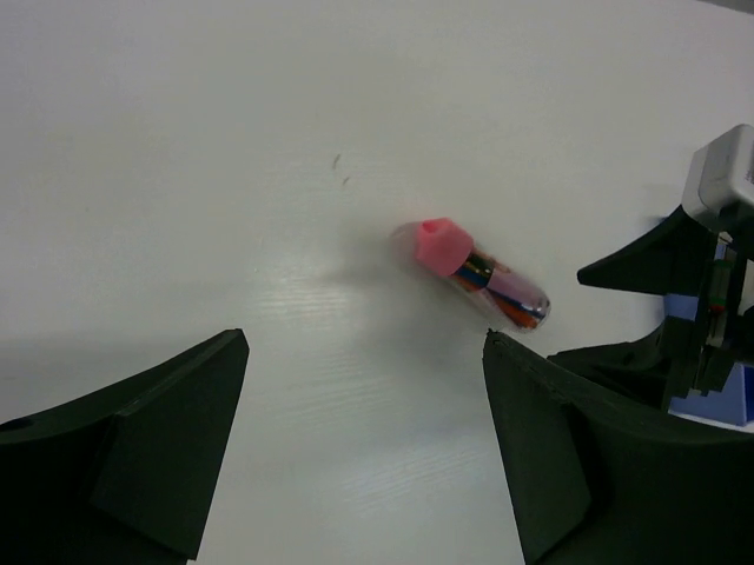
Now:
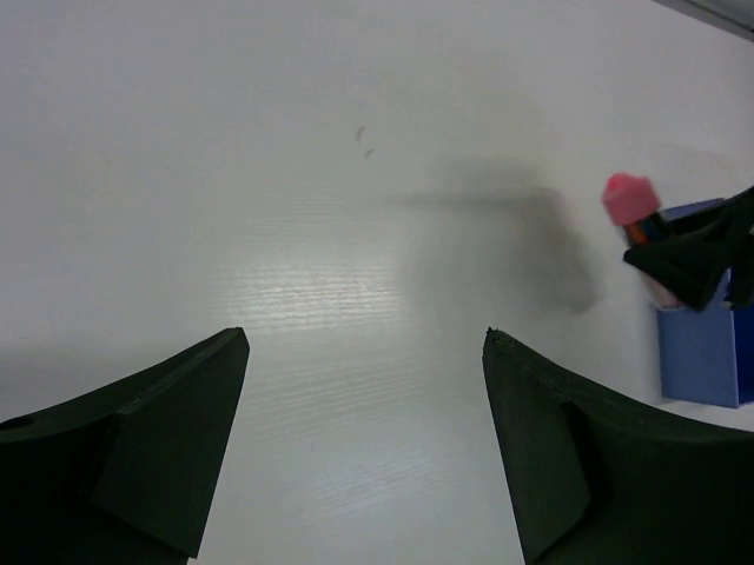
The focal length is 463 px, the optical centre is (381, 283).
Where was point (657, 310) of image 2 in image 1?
[666, 315]
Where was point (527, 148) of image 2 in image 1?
[518, 162]
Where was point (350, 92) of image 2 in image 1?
[326, 120]
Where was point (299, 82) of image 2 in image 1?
[273, 115]
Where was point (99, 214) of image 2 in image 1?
[80, 258]
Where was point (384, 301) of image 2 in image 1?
[362, 326]
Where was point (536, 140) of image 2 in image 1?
[529, 152]
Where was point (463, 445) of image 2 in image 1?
[445, 464]
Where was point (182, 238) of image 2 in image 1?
[158, 275]
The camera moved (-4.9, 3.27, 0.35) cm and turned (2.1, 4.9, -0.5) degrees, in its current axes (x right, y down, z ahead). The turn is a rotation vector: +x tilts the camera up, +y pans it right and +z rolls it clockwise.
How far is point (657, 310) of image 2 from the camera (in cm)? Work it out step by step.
In image 1: (666, 315)
Lens distortion: small
With the camera's turn undone = (666, 315) rotated by (-2.1, -4.9, 0.5) degrees = (614, 332)
Parallax in x = 614 - 657 = -43 px
Pixels from centre = 614 - 381 = 233 px
Depth = (focal length · move right - pixels from centre · move ahead) / parallax = (463 · (-4.9) - 233 · 0.35) / (-43) = (-2268.7 - 81.55) / (-43) = -2350.25 / (-43) = 54.7 cm
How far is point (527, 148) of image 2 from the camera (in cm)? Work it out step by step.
In image 1: (518, 162)
Lens distortion: small
With the camera's turn undone = (518, 162) rotated by (-2.1, -4.9, 0.5) degrees = (476, 183)
Parallax in x = 476 - 527 = -51 px
Pixels from centre = 476 - 381 = 95 px
Depth = (focal length · move right - pixels from centre · move ahead) / parallax = (463 · (-4.9) - 95 · 0.35) / (-51) = (-2268.7 - 33.25) / (-51) = -2301.95 / (-51) = 45.1 cm
